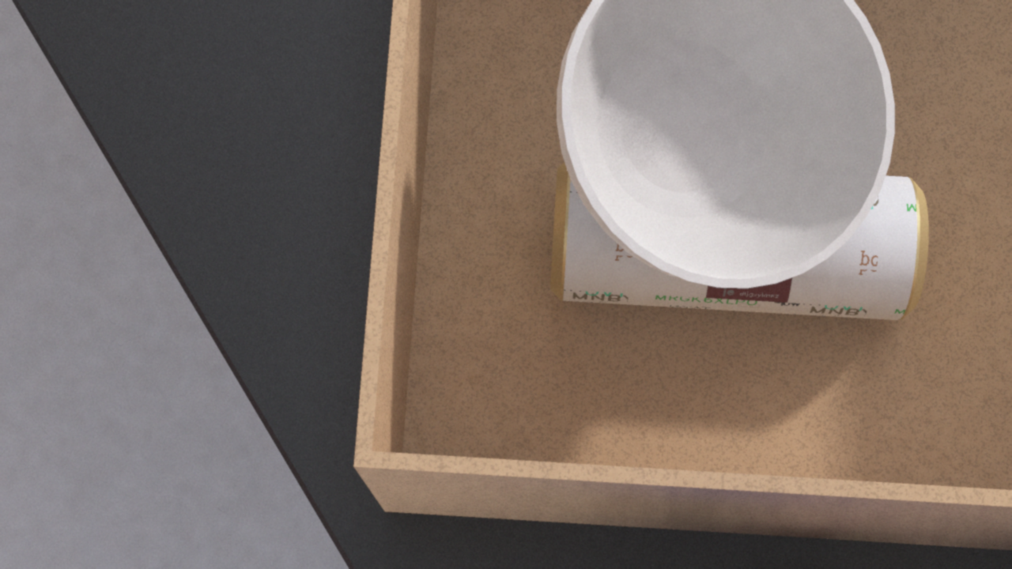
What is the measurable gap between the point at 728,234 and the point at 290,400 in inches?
7.07

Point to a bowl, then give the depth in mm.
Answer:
(726,131), 613 mm

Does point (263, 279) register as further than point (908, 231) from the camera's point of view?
Yes

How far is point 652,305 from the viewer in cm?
63.5

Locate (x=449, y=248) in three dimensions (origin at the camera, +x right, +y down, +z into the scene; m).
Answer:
(-0.022, -0.014, 0.664)

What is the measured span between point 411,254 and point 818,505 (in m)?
0.180

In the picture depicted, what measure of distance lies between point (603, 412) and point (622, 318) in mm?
38

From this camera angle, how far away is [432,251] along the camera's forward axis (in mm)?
664

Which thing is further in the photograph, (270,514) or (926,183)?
(270,514)

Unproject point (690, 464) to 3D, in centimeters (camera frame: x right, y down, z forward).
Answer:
(6.9, 6.7, 64.3)

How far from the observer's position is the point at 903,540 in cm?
63.0

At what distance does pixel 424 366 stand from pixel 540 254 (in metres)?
0.062

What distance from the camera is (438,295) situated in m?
0.660

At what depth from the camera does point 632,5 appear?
58.8 cm

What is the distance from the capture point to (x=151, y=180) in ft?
2.217

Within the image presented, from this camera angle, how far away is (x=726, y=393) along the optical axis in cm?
64.9

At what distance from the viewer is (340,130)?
680 millimetres

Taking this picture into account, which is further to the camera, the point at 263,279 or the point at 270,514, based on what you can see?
the point at 270,514
